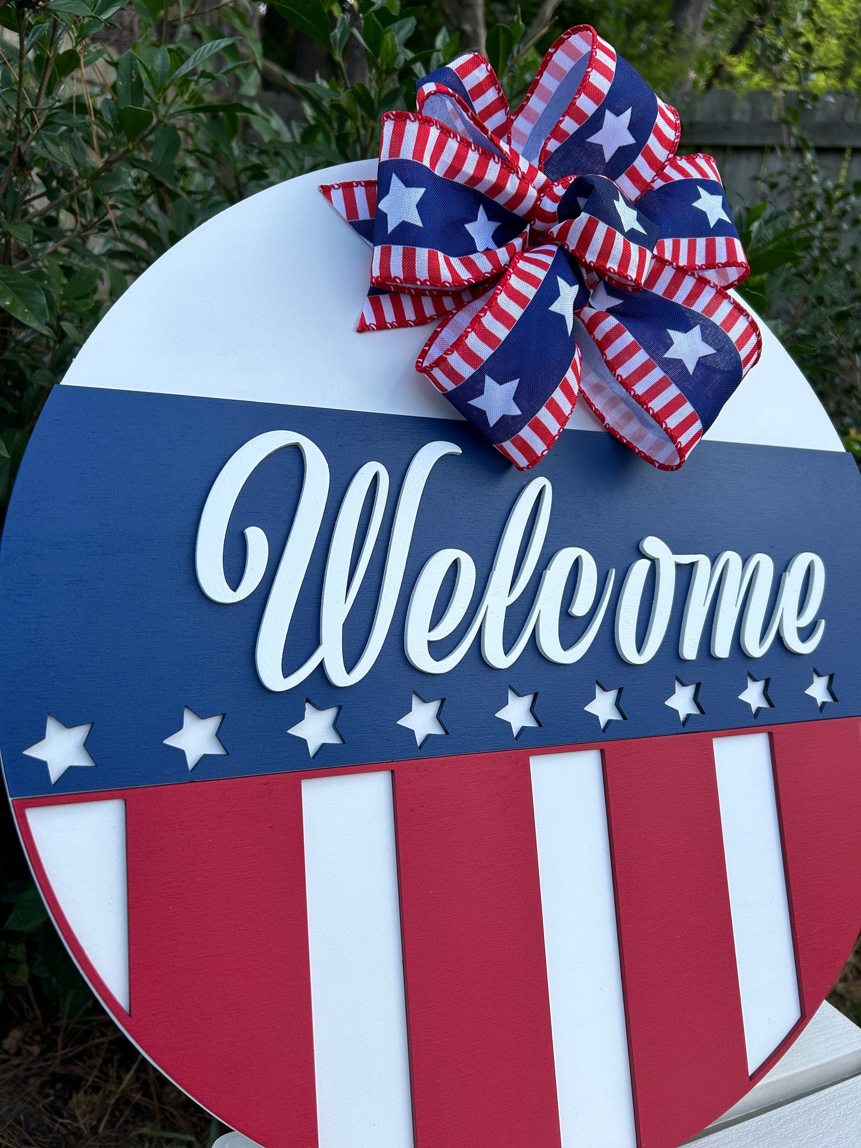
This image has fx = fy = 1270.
* **the blue ribbon with white stars located at <556, 254> width (real) (cm):** 21.1
* **farther of the cut-out star located at <61, 747> and the welcome script lettering located at <500, 591>:** welcome script lettering
* **the blue ribbon with white stars located at <556, 254> distance from lens (cm):** 58.9
